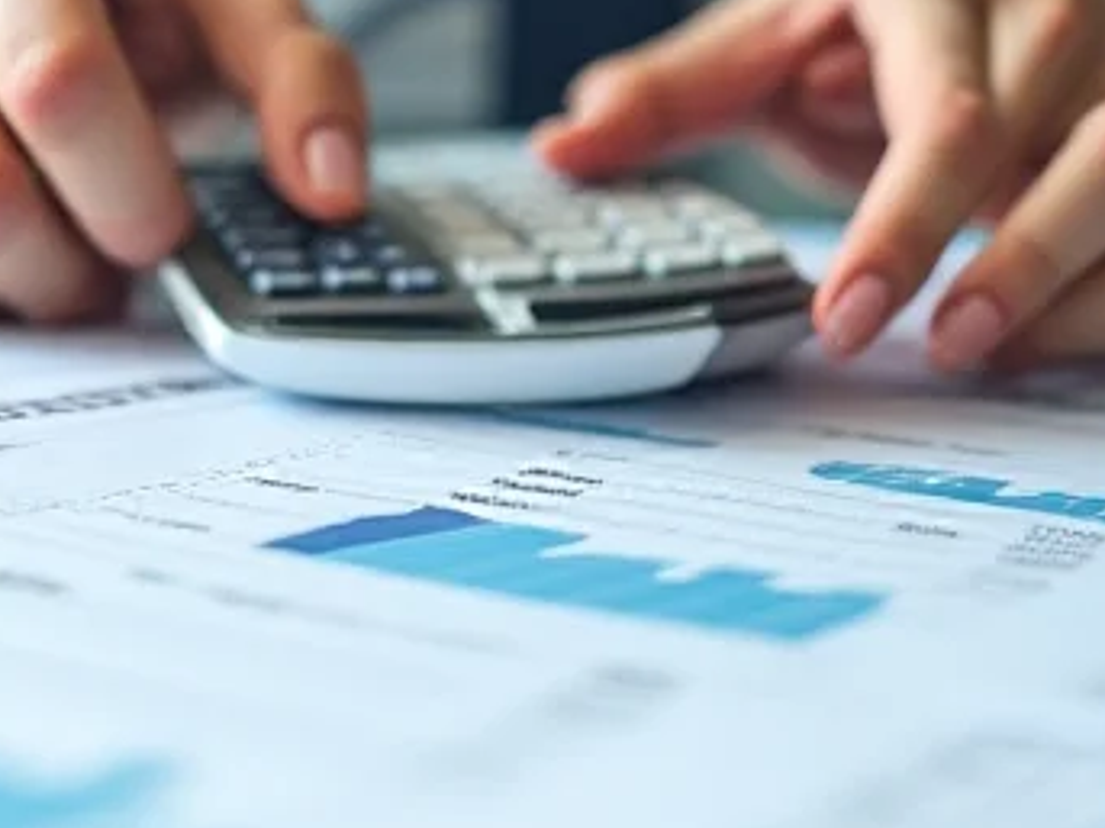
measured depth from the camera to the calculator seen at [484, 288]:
57.8 centimeters
